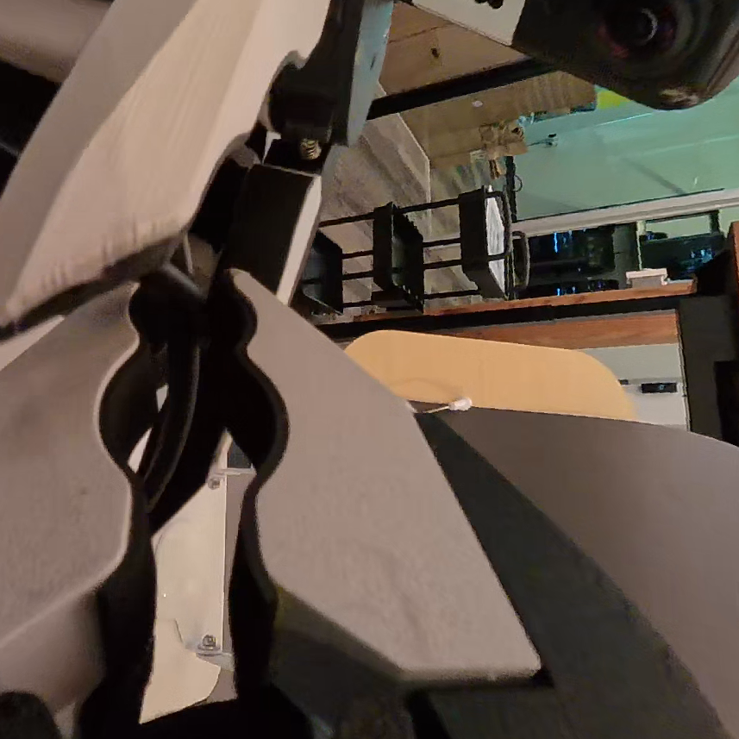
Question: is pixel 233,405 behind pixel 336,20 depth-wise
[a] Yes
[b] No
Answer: [b] No

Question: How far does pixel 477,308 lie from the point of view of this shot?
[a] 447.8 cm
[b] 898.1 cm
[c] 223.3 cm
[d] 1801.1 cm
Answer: [c] 223.3 cm

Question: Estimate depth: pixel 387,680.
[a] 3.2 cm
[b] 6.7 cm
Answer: [b] 6.7 cm

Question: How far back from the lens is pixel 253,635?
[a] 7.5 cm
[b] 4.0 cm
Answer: [a] 7.5 cm

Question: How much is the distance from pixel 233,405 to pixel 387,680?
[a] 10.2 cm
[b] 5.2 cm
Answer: [b] 5.2 cm

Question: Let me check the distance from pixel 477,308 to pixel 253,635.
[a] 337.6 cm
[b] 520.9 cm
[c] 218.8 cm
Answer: [c] 218.8 cm

